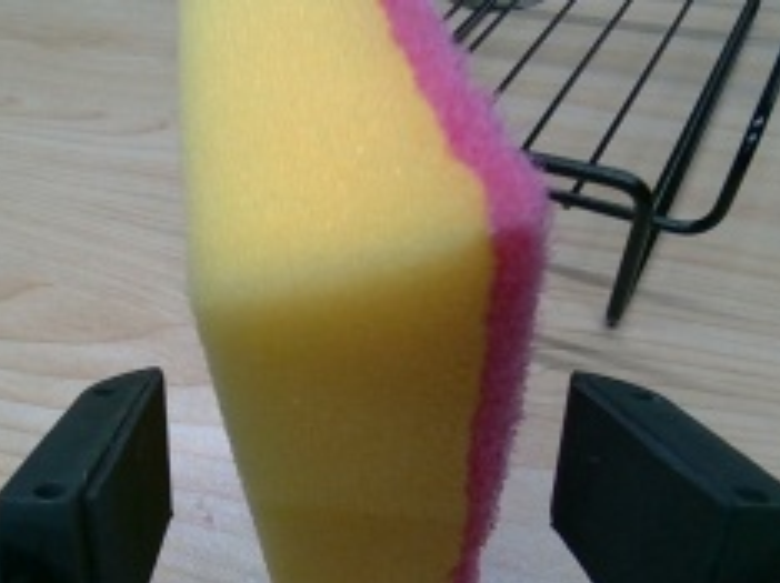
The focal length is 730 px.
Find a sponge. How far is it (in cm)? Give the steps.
Pixel: (368, 208)
Endpoints: (208, 362), (527, 345)
Apparent size = √((527 − 208)² + (362 − 345)²) = 319 px
Real size ≈ 2.8 cm
Distance = focal length × real size / apparent size = 730 × 2.8 / 319 = 6.4 cm
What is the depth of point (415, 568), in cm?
9.4
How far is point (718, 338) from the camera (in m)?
0.187
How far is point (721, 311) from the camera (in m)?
0.193
